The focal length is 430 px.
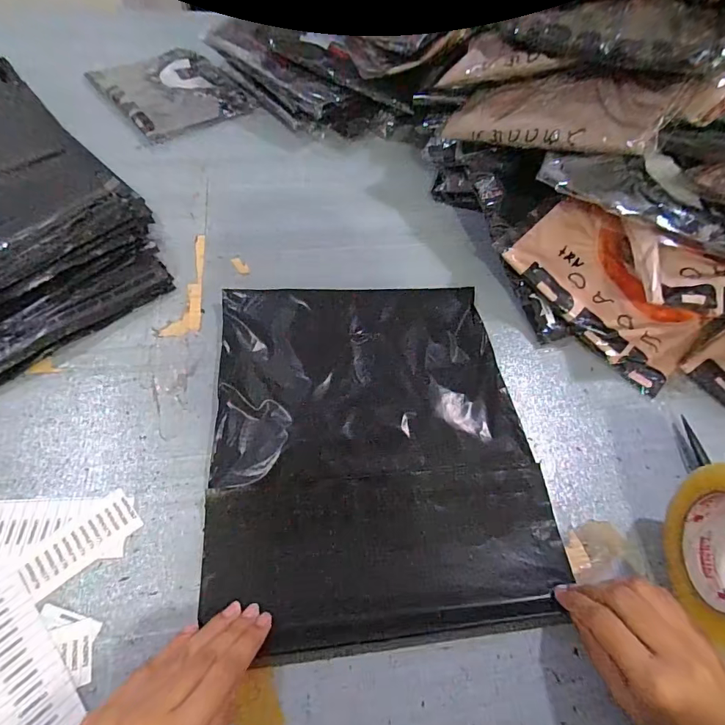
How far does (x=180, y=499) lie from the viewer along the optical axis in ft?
1.110

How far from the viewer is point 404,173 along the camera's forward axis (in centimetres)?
62.2

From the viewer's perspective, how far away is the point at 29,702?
265mm

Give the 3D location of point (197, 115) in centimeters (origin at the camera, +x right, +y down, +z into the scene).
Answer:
(-24.5, -36.5, 63.2)

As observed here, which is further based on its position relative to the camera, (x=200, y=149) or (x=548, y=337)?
(x=200, y=149)

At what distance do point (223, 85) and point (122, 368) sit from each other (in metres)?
0.519

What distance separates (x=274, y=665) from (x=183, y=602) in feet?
0.253

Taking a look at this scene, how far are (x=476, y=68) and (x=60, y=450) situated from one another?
0.569m

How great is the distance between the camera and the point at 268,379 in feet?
1.278

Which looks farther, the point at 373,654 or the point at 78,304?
the point at 78,304

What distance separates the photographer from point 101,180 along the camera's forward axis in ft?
1.510

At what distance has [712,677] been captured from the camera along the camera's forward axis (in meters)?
0.241

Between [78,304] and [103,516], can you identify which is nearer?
[103,516]

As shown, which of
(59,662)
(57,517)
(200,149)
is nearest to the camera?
(59,662)

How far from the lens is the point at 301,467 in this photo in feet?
1.149

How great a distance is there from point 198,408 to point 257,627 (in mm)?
186

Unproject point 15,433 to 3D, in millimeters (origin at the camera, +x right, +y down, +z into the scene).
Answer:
(-291, 59, 358)

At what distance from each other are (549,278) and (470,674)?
0.367 meters

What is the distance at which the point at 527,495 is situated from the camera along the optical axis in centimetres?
36.0

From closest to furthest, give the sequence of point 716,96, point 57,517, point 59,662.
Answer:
point 59,662 → point 57,517 → point 716,96

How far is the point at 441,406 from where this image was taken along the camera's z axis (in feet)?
1.260

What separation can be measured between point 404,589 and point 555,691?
0.117 m

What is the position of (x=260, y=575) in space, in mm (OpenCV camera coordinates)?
(-75, 155, 311)
